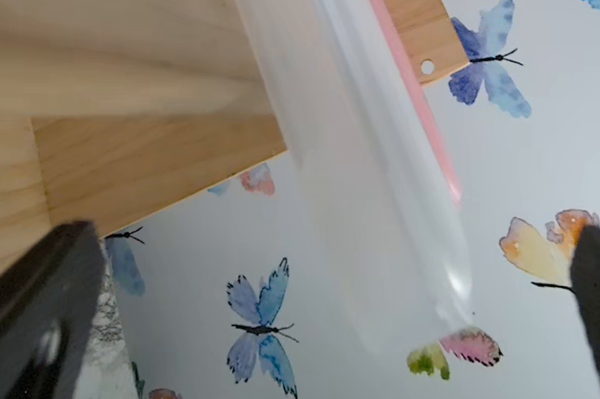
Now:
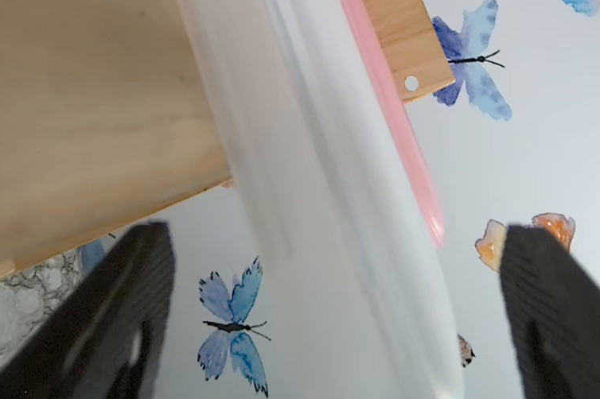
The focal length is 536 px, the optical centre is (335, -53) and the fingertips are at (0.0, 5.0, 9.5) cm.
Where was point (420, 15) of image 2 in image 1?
[434, 5]
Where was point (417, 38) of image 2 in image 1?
[431, 24]
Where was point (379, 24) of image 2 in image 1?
[393, 6]
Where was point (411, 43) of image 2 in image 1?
[426, 28]
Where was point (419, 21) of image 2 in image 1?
[433, 8]
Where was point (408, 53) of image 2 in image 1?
[423, 38]
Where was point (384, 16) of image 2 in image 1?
[400, 4]
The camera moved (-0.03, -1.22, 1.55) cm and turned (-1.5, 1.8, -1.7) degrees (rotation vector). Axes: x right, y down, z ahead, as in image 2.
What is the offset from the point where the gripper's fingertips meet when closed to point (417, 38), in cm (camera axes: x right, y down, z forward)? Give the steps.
In image 1: (431, 24)
Lens distortion: small
Without the rotation = (431, 24) rotated by (1.5, -1.8, 1.7) degrees = (411, 12)
Disparity in y = 12 − 38 = -26 px
Pixels from centre = 12 − (-53) = 65 px
Depth = (focal length × move down − pixels from centre × move ahead) ÷ disparity = (536 × (-1.22) − 65 × 1.55) ÷ (-26) = (-653.92 − 100.75) ÷ (-26) = -754.67 ÷ (-26) = 29.0 cm
Right of the camera ≈ 4.4 cm
Down from the camera ≈ 4.6 cm
Offset = (right, down, depth) − fingertips = (4.4, 4.6, 29.0) − (0.0, 5.0, 9.5) = (4.4, -0.4, 19.5) cm
Between the fingers? no
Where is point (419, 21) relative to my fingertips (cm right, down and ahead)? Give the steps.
In image 1: (433, 8)
Lens distortion: small
Without the rotation = (433, 8) rotated by (1.5, -1.8, 1.7) degrees = (414, -4)
Disparity in y = -4 − 21 = -25 px
Pixels from centre = -4 − (-53) = 49 px
Depth = (focal length × move down − pixels from centre × move ahead) ÷ disparity = (536 × (-1.22) − 49 × 1.55) ÷ (-25) = (-653.92 − 75.95) ÷ (-25) = -729.87 ÷ (-25) = 29.2 cm
Right of the camera ≈ 4.6 cm
Down from the camera ≈ 3.7 cm
Offset = (right, down, depth) − fingertips = (4.6, 3.7, 29.2) − (0.0, 5.0, 9.5) = (4.6, -1.3, 19.7) cm
Between the fingers? no
